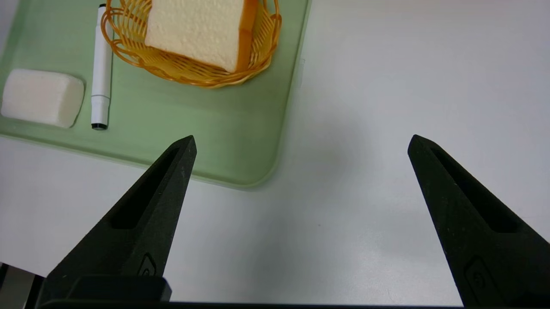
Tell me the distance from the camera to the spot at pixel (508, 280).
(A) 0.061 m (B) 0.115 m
A
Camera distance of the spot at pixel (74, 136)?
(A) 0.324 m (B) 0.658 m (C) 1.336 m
A
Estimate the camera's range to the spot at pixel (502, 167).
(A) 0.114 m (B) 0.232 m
B
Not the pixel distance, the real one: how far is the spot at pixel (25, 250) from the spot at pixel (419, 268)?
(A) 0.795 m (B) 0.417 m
B
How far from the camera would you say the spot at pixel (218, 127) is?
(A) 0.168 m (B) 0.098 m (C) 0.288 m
C
